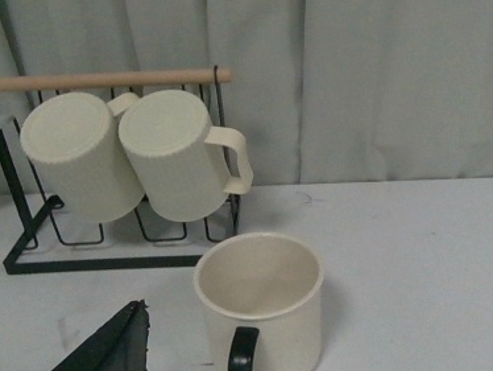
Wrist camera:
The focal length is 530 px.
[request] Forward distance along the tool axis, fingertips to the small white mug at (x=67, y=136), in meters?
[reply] 0.309 meters
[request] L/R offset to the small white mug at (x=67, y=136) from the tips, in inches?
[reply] left 7.7 inches
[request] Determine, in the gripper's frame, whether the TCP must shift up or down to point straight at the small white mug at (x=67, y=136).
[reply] down
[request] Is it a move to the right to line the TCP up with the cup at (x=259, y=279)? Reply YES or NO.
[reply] NO
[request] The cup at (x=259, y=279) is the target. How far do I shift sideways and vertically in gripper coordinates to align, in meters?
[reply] left 0.042 meters, then down 0.218 meters
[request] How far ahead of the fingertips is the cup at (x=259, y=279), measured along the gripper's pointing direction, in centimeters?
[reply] 26.6 centimeters
